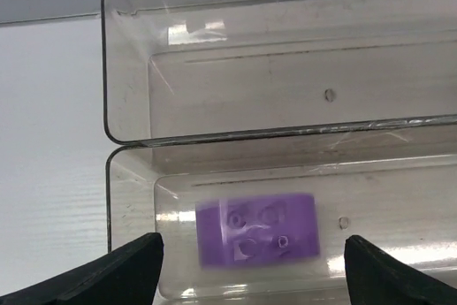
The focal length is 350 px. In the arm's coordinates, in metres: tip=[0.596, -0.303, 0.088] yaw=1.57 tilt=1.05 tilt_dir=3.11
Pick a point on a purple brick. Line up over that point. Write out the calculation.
Purple brick: at (260, 230)
Spot straight below the gripper: (249, 246)
Error right in the image ≈ 0.006 m
Error up in the image ≈ 0.010 m
Image right, in the arm's axes = (cos(yaw), sin(yaw)) = (cos(1.57), sin(1.57)) = (0.001, 1.000)
Image up, in the arm's axes = (-sin(yaw), cos(yaw)) = (-1.000, 0.001)
Move = error right · image right + error up · image up = 0.006 · (0.001, 1.000) + 0.010 · (-1.000, 0.001) = (-0.010, 0.006) m
Target = tip + move = (0.596, -0.303) + (-0.010, 0.006) = (0.586, -0.297) m
Distance to move = √((-0.010)² + 0.006²) = 0.012 m
Already lined up (within 0.02 m)? 0.012 < 0.02, so yes
